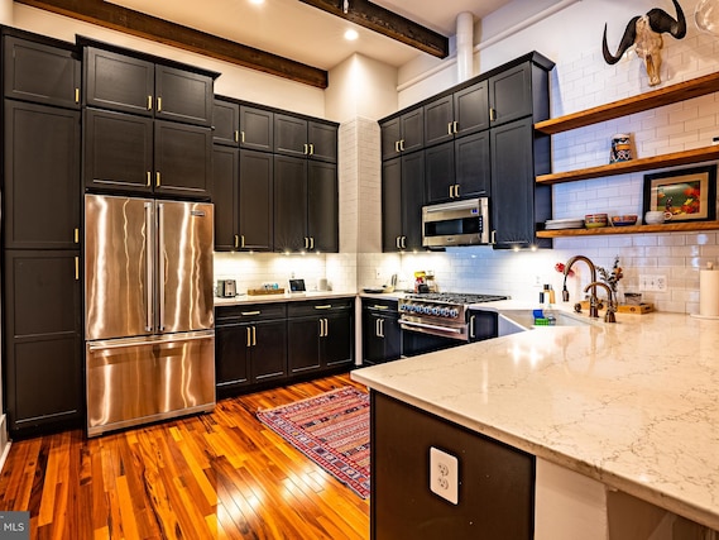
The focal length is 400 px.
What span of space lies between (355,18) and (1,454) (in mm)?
4343

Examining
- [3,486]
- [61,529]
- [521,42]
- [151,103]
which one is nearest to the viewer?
[61,529]

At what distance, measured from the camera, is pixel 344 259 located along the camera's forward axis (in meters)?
4.91

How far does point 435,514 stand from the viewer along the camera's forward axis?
1.07 metres

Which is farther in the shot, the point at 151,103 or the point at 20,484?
the point at 151,103

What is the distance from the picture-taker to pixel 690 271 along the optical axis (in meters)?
2.81

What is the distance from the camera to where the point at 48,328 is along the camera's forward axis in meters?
2.95

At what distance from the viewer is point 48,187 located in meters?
2.95

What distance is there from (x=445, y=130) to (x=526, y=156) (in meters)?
0.99

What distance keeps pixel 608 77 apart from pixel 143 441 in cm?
448

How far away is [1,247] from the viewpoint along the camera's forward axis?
278cm

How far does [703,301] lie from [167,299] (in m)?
3.73

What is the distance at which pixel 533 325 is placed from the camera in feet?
9.67

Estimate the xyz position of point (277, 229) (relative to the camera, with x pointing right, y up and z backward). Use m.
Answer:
(-0.91, 0.45, -4.44)

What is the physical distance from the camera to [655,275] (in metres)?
2.97

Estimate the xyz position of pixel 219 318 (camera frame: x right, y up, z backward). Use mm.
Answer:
(-1294, -442, -3681)

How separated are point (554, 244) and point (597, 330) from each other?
1.69 meters

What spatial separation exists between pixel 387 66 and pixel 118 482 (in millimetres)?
4967

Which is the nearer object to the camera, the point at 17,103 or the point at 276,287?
the point at 17,103

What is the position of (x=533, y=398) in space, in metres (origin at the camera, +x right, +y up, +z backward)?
(0.44, -0.33, -1.04)

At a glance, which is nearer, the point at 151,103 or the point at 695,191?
the point at 695,191

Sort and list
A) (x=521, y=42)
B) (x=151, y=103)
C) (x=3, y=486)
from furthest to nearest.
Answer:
(x=521, y=42) > (x=151, y=103) > (x=3, y=486)

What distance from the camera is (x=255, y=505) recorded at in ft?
6.99
